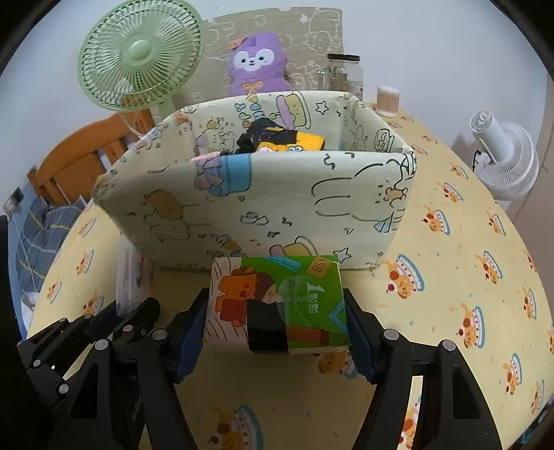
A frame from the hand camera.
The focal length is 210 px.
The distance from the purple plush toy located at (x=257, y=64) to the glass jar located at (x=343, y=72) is 180 mm.
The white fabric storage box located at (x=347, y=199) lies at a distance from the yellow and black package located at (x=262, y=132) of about 125 mm.
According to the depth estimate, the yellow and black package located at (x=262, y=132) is 183 mm from the camera.
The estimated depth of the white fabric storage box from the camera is 100 mm.
